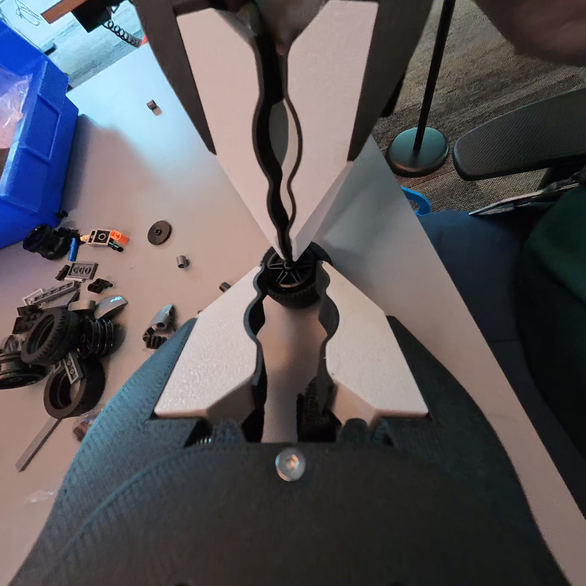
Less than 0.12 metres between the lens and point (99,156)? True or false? False
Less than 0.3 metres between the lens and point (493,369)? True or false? True
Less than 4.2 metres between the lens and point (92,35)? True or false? True
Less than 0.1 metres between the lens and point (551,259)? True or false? False
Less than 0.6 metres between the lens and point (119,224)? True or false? True
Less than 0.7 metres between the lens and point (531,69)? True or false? False
